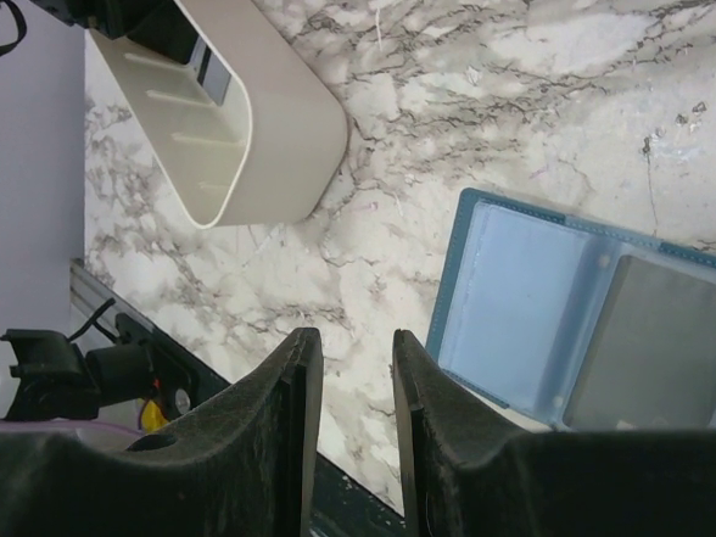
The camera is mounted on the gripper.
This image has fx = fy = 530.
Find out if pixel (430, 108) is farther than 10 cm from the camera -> yes
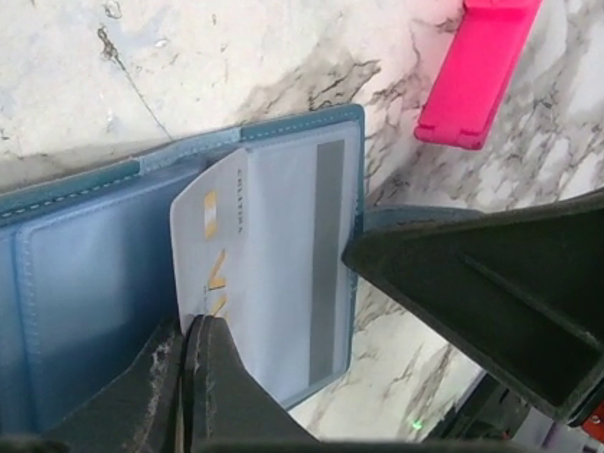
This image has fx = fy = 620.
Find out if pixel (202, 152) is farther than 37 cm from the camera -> no
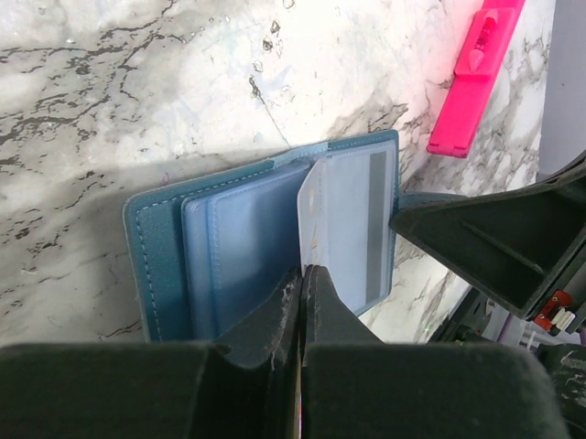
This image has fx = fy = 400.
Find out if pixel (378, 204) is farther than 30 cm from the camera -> no
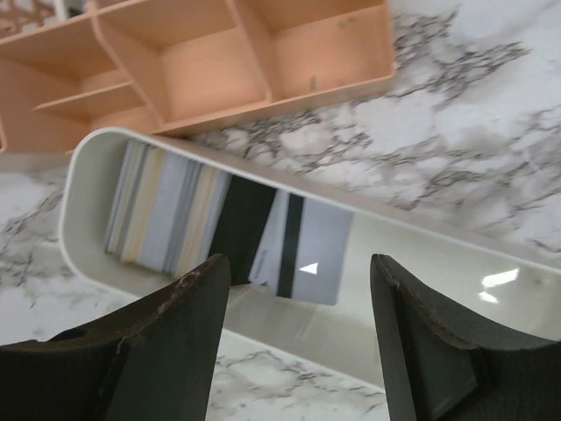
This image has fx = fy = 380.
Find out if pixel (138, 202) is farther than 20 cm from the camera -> yes
